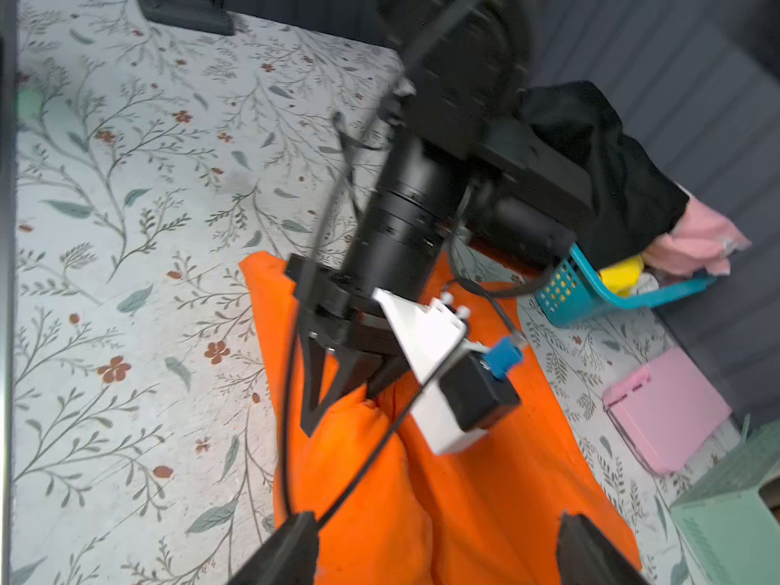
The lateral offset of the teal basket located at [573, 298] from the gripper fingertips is 0.143 meters right.
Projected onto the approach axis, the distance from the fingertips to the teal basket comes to 0.323 meters.
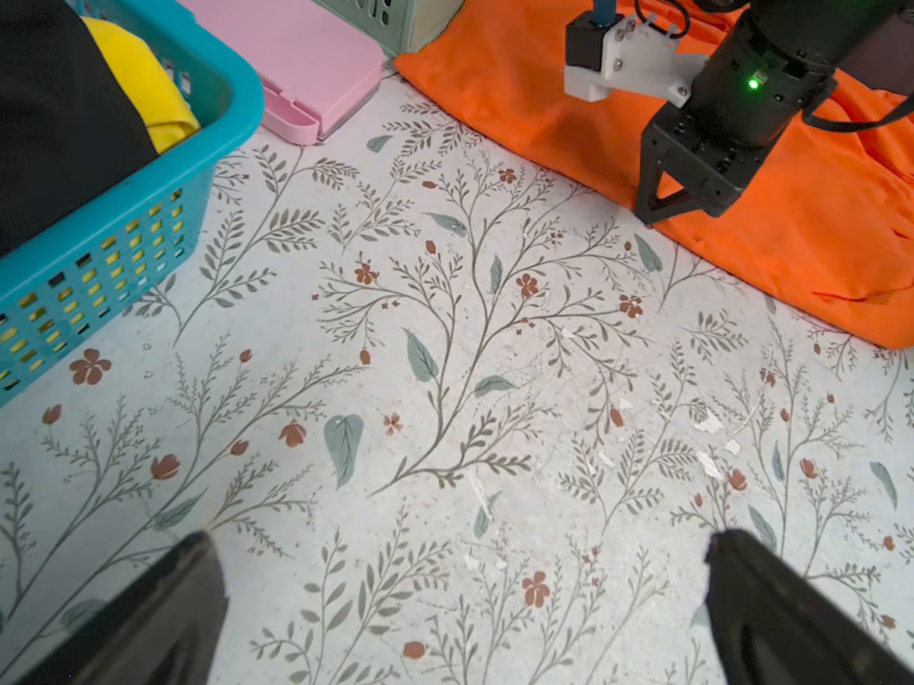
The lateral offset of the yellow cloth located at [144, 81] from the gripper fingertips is 0.127 meters left.
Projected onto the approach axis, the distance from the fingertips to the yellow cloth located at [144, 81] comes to 0.150 meters.
